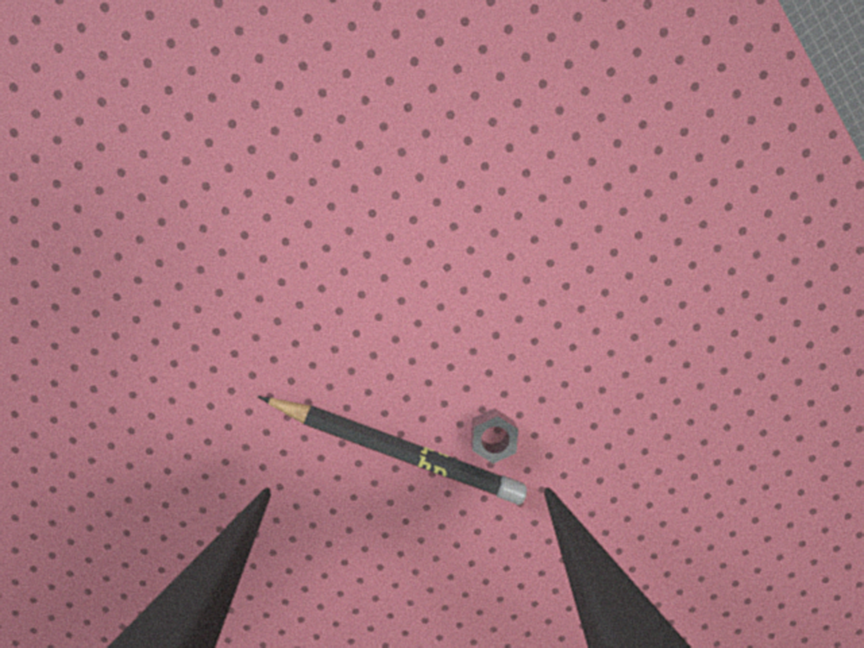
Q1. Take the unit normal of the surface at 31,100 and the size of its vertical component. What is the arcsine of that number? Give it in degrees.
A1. 90 degrees

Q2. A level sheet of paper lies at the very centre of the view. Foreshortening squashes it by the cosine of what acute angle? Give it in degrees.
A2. 10 degrees

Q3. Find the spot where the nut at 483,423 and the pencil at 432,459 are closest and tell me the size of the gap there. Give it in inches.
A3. 0.2 in

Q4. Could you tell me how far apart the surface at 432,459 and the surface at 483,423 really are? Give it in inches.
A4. 0.9 in

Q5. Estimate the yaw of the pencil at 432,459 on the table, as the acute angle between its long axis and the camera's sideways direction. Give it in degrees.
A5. 22 degrees

